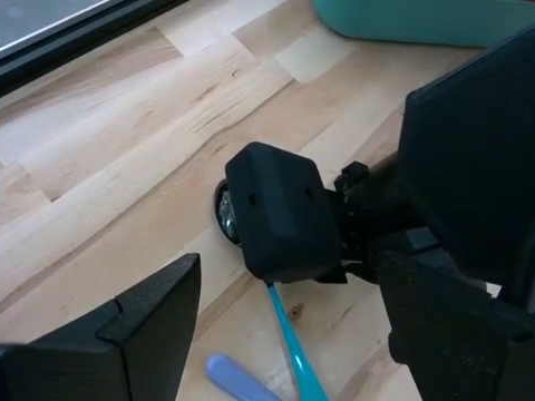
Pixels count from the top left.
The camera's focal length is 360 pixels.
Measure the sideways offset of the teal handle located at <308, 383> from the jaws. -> About 2.4 centimeters to the right.
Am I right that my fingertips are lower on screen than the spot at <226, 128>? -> Yes.
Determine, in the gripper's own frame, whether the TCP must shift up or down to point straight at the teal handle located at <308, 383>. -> In the gripper's own frame, the vertical direction toward the teal handle located at <308, 383> is down.
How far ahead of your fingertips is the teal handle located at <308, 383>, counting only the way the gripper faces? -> The teal handle located at <308, 383> is 9.7 centimeters ahead.
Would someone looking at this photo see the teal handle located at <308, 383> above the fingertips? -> No.
